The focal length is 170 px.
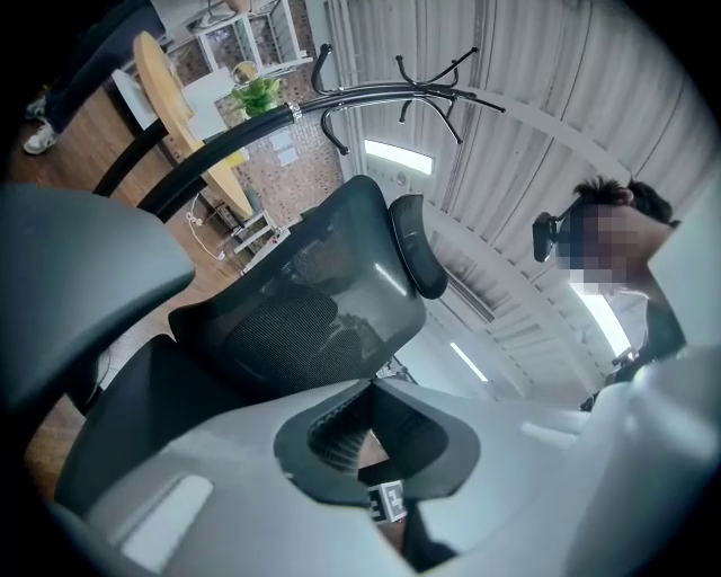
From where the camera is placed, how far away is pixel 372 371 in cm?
45.5

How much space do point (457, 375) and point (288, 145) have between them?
534.5 centimetres

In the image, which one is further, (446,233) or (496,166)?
(446,233)

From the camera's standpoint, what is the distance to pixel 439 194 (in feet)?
6.619

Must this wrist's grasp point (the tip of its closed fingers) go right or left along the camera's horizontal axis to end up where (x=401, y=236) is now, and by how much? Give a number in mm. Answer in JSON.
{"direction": "right", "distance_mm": 93}

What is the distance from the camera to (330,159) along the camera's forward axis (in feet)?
7.841

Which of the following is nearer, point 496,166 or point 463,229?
point 496,166

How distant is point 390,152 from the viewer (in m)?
1.598

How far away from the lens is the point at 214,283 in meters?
1.238

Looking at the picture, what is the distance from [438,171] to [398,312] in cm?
220.0

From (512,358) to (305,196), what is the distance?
15.307 ft

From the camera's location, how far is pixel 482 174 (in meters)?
1.365

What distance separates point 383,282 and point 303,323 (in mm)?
225

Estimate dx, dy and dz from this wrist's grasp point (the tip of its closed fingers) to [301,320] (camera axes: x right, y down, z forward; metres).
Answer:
(-0.130, 0.007, 0.206)

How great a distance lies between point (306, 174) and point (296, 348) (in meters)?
2.947

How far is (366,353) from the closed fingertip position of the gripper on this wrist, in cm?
34.6

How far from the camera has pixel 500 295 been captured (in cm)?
205.8

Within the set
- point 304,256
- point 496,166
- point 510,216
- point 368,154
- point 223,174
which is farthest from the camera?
point 368,154

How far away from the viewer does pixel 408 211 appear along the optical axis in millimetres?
419

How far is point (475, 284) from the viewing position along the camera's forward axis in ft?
7.841

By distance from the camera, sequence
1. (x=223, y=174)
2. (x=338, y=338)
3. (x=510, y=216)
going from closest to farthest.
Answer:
(x=338, y=338) < (x=223, y=174) < (x=510, y=216)

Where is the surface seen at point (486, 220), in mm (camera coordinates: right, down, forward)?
(1441, -819, 1672)

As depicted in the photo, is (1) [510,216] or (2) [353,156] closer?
(1) [510,216]

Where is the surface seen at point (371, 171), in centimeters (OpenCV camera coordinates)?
(12.5, -206.4, 262.4)

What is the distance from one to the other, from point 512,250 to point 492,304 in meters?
1.017

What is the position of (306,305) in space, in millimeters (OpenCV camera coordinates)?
(-111, 32, 320)

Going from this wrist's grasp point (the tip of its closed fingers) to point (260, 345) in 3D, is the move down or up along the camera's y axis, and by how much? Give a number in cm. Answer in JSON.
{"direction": "down", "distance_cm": 4.8}
